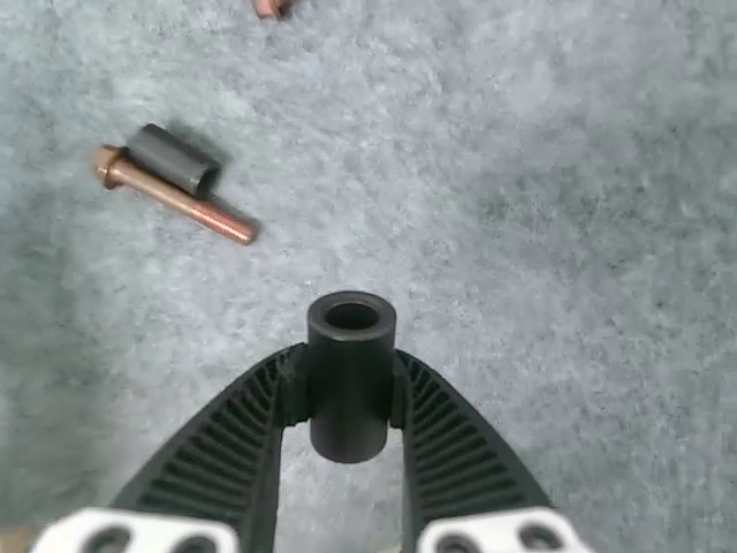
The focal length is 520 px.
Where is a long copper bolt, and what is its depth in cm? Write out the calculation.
Location: (116, 172)
Opposite edges: (94, 156), (242, 244)
Span in the image = sqrt((242 - 94)^2 + (244 - 156)^2) = 172 px
True span ≈ 7.1 cm
Distance from the camera = focal length * true span / span in the image = 520 * 7.1 / 172 = 21.5 cm
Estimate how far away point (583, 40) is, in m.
0.207
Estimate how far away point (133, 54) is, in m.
0.230
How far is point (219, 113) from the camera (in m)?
0.227
